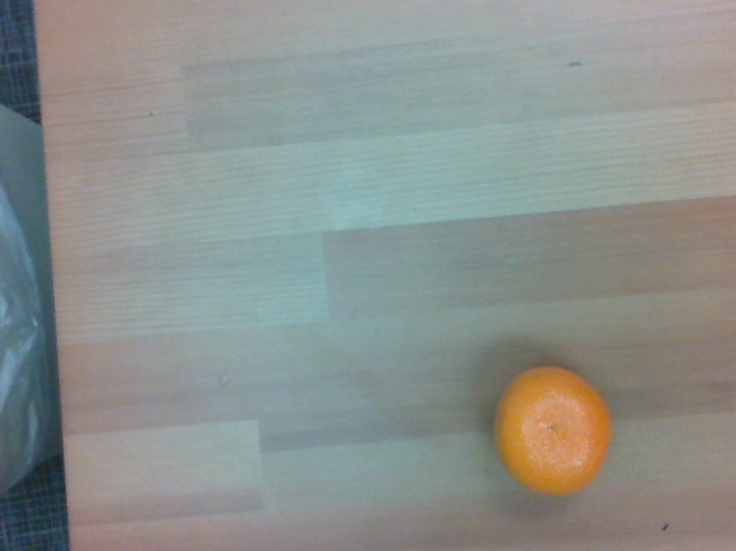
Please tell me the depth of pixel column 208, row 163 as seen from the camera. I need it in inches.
17.2 inches
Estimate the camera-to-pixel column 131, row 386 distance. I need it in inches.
17.1 inches
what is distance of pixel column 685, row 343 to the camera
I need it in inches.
16.5 inches
